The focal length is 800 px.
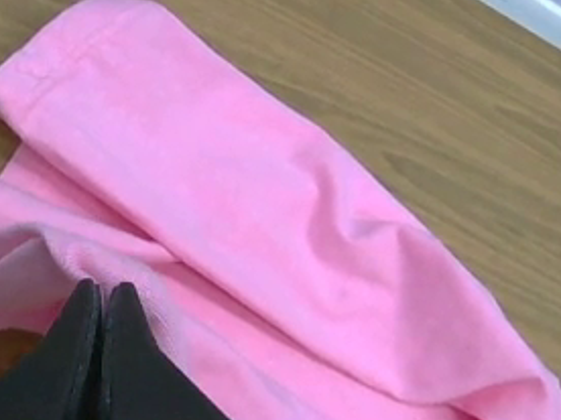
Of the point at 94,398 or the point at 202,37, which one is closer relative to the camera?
the point at 94,398

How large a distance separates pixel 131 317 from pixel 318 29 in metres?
0.331

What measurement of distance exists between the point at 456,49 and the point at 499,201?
9.3 cm

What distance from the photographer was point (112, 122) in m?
0.330

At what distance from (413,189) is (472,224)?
0.037 m

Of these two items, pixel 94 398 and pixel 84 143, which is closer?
pixel 94 398

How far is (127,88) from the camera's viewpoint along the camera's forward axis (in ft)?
1.112

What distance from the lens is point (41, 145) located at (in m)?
0.309

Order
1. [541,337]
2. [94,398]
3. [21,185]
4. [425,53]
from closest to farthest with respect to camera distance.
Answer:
[94,398]
[21,185]
[541,337]
[425,53]

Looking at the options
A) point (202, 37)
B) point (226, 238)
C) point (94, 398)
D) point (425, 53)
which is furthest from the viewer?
point (425, 53)

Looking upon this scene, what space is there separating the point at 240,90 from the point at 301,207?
61 millimetres

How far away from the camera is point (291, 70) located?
1.345ft

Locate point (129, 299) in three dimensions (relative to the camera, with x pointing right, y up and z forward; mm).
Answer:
(-25, -15, 131)

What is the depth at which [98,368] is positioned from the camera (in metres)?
0.102

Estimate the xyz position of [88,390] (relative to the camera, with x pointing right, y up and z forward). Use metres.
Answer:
(-0.023, -0.022, 0.095)

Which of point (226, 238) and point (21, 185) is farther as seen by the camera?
point (226, 238)

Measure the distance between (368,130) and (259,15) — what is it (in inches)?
3.22

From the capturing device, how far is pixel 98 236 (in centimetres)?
30.3

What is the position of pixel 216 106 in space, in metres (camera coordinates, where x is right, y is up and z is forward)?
(-0.030, 0.047, 0.361)

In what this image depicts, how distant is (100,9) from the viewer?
0.338 m

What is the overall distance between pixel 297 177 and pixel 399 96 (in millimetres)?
101

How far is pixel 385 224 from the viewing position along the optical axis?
0.373 m

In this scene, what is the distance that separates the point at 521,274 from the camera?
435 mm
